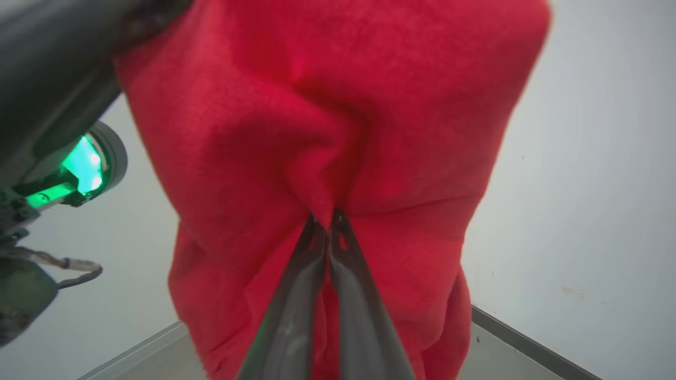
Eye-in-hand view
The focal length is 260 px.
- Of the point at x=68, y=173 and the point at x=108, y=303, which has the smaller depth?
- The point at x=68, y=173.
- What's the depth of the point at x=624, y=257 in this frame?
- Around 33.6 cm.
- Which one is closer to the lens, the point at x=172, y=325 or the point at x=97, y=244, in this image?
- The point at x=97, y=244.
